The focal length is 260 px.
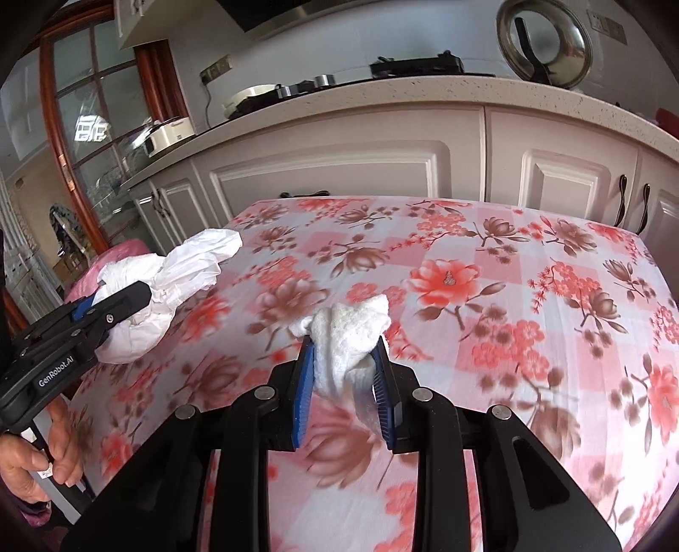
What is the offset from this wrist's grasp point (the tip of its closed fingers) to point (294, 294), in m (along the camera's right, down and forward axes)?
(-0.053, -0.022, 0.157)

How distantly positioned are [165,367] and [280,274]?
184 mm

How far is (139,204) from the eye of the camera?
3.224ft

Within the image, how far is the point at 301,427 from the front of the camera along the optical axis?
0.237 feet

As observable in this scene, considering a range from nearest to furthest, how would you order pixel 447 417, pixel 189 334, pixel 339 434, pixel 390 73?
pixel 447 417, pixel 339 434, pixel 189 334, pixel 390 73

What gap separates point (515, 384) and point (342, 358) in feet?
0.483

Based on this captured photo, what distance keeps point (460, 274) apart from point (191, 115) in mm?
1709

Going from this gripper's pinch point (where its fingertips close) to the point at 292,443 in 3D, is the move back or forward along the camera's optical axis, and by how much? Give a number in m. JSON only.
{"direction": "back", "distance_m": 0.066}

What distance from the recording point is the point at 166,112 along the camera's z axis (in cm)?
109.7

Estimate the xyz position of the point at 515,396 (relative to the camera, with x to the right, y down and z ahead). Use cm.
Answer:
(12.7, 8.4, 14.7)

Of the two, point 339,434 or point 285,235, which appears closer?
point 339,434

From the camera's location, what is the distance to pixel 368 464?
0.462ft

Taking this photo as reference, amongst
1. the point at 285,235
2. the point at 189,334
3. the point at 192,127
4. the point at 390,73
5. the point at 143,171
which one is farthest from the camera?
the point at 192,127

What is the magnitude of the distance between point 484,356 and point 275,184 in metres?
0.543

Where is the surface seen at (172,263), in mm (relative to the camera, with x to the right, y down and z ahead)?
(-120, -12, 157)

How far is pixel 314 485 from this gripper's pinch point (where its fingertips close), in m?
0.101

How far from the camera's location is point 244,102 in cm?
64.4

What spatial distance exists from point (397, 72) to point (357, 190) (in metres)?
0.313

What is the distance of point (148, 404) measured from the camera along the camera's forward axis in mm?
202

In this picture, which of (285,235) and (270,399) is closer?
(270,399)

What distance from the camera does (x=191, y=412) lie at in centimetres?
6.2

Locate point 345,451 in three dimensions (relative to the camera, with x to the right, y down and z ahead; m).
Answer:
(0.003, 0.116, 0.151)

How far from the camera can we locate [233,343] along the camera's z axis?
9.79 inches

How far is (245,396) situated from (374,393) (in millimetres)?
47

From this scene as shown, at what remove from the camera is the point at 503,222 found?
1.016 ft

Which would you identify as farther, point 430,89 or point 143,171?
point 143,171

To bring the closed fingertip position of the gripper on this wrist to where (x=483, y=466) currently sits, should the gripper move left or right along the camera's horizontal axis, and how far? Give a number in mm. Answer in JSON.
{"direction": "right", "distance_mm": 39}
